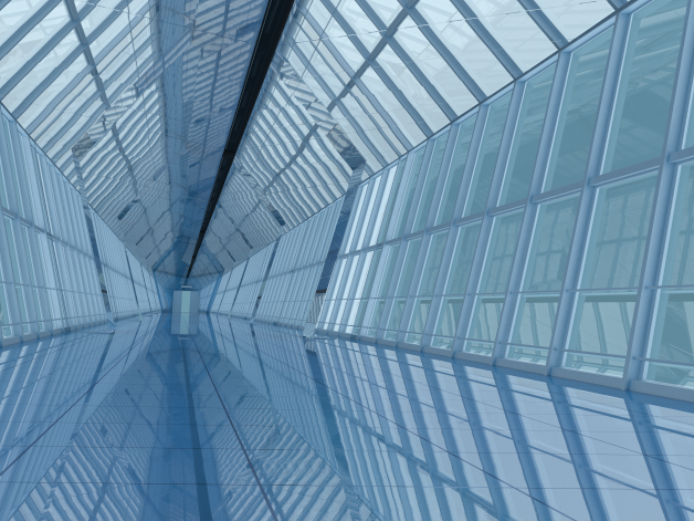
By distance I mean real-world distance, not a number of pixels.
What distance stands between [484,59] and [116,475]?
35.6ft

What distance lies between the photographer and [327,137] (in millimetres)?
19078

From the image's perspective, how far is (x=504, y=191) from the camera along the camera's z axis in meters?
32.9

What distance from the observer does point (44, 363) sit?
11.0 metres

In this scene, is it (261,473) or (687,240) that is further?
(687,240)

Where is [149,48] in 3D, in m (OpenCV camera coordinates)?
(-2.56, -2.67, 11.88)

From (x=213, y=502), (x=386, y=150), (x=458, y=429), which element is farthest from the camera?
(x=386, y=150)

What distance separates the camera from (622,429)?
6.42 metres

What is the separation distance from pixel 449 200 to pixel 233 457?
30.4 meters

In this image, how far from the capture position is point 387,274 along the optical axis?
37.9m

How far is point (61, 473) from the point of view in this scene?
4074 mm

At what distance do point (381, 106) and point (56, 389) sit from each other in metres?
9.85

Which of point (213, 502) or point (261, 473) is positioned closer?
point (213, 502)

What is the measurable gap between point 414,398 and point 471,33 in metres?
5.62

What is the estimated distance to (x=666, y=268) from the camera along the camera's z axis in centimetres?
3422

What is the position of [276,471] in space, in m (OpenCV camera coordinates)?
(-0.30, 0.84, 4.34)

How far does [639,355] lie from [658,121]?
28697mm

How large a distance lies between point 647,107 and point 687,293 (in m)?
6.91

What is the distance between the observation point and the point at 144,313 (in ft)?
199

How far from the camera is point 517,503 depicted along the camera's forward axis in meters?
3.85

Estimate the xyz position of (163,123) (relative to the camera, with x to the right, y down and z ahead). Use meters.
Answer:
(-3.35, -2.42, 17.07)

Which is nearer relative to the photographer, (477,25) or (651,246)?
(651,246)

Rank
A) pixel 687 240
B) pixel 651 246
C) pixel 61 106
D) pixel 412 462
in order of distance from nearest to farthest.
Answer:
1. pixel 412 462
2. pixel 651 246
3. pixel 61 106
4. pixel 687 240
